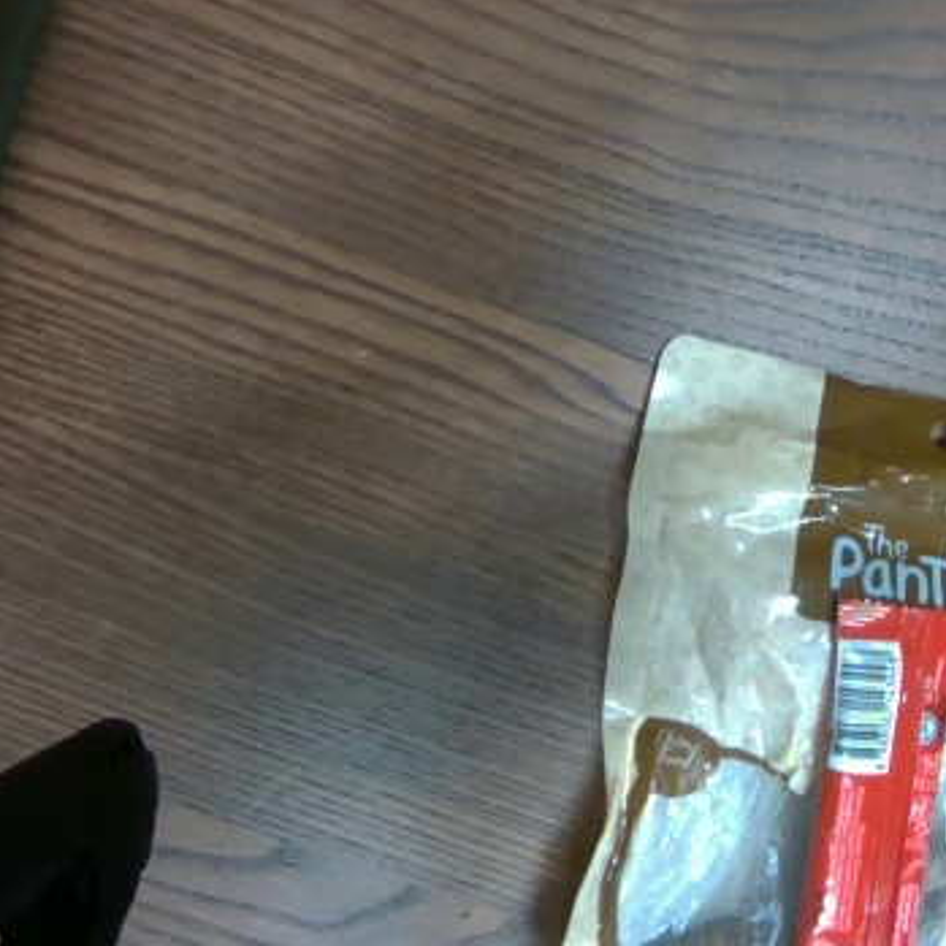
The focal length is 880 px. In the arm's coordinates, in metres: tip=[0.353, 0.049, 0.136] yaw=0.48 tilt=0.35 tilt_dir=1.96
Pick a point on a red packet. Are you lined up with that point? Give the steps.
Red packet: pixel (895, 643)
Going straight down, the gripper lands at: (585, 526)
Offset right in the picture ≈ 0.075 m
Offset up in the picture ≈ -0.023 m
Picture right, in the arm's axes = (cos(yaw), sin(yaw)) = (cos(0.48), sin(0.48)) = (0.887, 0.462)
Picture up, in the arm's axes = (-sin(yaw), cos(yaw)) = (-0.462, 0.887)
Move = offset right × picture right + offset up × picture up = 0.075 × (0.887, 0.462) + (-0.023) × (-0.462, 0.887) = (0.077, 0.014) m
New position = tip + move = (0.353, 0.049) + (0.077, 0.014) = (0.430, 0.063) m
Distance to move = √(0.077² + 0.014²) = 0.078 m
Lined up (within 0.02 m)? 0.078 ≥ 0.02, so no
